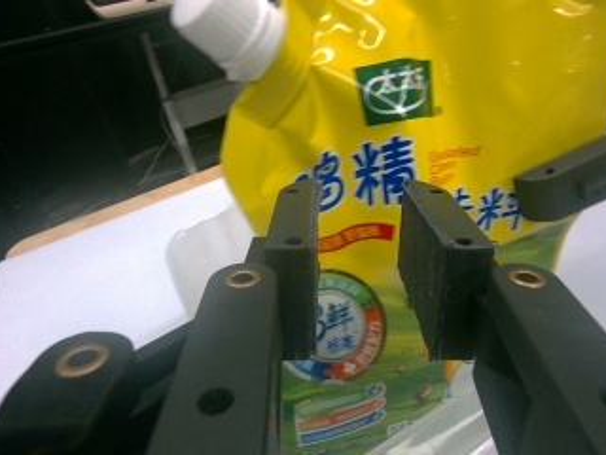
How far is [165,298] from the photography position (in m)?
0.318

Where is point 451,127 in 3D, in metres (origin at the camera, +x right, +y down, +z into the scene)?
(0.052, -0.035, 0.140)

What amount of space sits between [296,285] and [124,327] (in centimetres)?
26.1

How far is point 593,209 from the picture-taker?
31.9 cm

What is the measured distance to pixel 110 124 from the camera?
163.7 centimetres

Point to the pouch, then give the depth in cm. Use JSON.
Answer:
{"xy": [425, 114], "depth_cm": 13.5}

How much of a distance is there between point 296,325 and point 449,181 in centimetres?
8.9

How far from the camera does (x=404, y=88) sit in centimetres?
13.1

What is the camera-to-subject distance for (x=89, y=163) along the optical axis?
5.640ft

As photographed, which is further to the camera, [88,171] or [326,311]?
[88,171]

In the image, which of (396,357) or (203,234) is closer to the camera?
(396,357)

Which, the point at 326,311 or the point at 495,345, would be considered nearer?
the point at 495,345

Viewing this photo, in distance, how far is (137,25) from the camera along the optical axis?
1026mm

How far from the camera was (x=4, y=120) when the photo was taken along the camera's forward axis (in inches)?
62.81

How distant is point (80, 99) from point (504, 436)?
177.8 centimetres

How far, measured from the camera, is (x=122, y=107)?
1.702m

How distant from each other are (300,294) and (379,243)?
69 millimetres

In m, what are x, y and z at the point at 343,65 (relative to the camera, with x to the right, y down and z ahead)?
(0.013, -0.051, 0.128)
